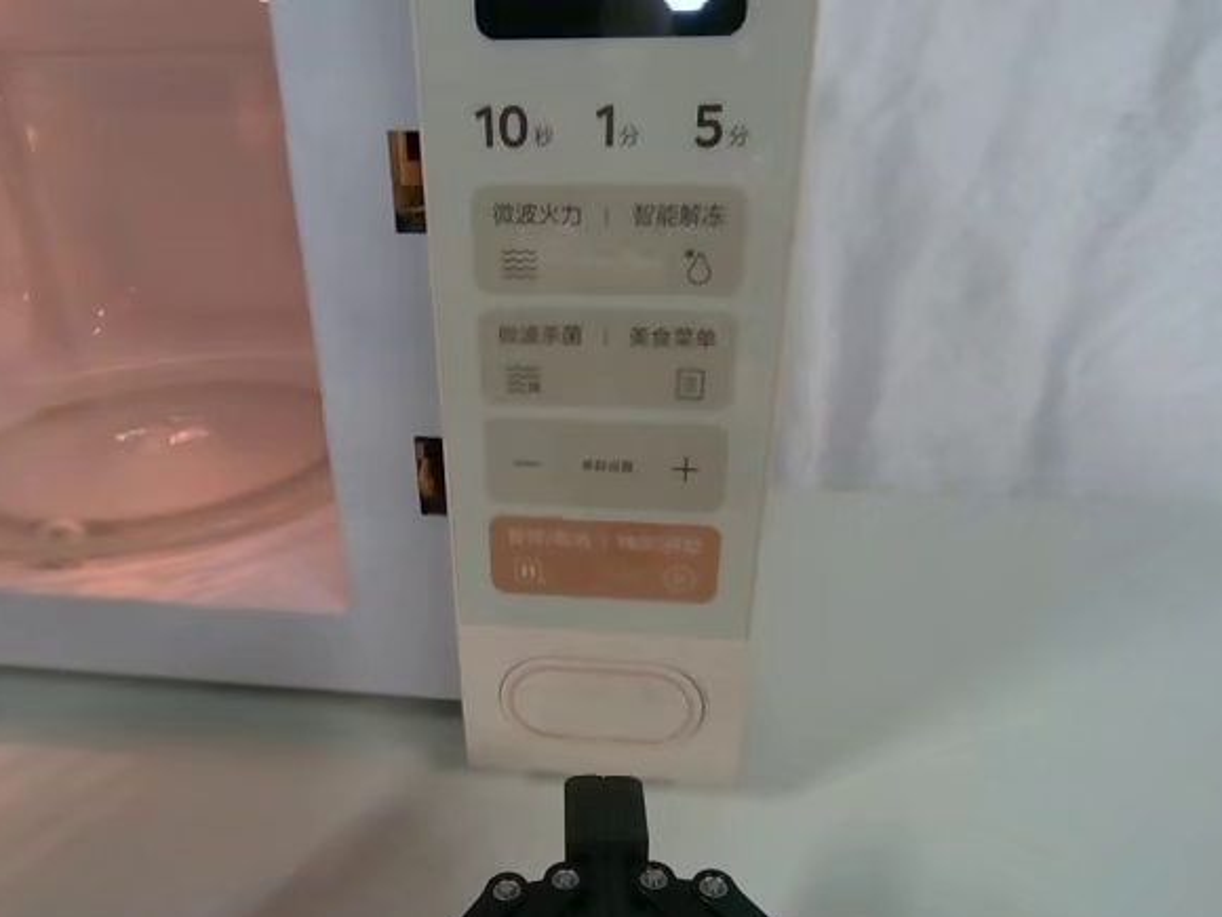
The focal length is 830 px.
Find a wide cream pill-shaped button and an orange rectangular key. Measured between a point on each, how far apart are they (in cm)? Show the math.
Wide cream pill-shaped button: at (601, 700), depth: about 23.4 cm
Orange rectangular key: at (601, 561), depth: about 21.4 cm
Gap in the image plane: about 4.1 cm
Depth gap = 23.4 - 21.4 = 2.0 cm
Straight-line distance = sqrt(gap in the image plane^2 + depth gap^2) = sqrt(4.1^2 + 2.0^2) = 4.6 cm
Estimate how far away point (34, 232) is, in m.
0.49
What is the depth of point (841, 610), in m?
0.35
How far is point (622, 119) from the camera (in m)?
0.17
